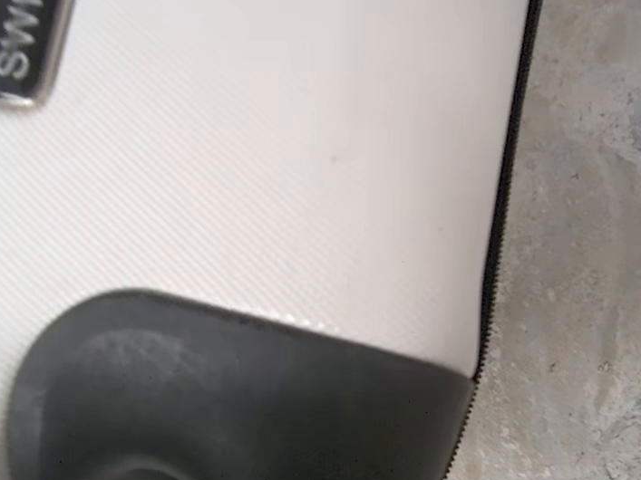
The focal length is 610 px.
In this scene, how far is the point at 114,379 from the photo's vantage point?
0.090 m

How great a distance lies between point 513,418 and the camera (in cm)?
28.6

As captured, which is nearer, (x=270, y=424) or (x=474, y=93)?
(x=270, y=424)

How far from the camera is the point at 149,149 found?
10.2 cm

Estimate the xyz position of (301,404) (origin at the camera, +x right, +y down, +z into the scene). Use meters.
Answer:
(-0.003, 0.023, 0.087)

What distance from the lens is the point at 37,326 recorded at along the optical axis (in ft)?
0.311

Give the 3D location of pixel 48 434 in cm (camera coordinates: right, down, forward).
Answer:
(-4.4, 2.9, 9.2)

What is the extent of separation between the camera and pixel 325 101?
0.103m

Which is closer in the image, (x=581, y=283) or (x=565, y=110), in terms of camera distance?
(x=581, y=283)

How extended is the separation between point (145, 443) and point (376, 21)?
2.94 inches

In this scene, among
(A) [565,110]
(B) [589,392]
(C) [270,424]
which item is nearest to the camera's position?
(C) [270,424]

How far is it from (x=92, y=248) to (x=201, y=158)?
0.022 m

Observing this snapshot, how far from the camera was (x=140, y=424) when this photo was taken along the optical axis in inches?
3.53

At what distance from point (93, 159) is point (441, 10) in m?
0.063

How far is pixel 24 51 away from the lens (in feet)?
0.356

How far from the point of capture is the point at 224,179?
9.9 centimetres

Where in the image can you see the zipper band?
(522,101)

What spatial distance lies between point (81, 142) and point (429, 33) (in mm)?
61
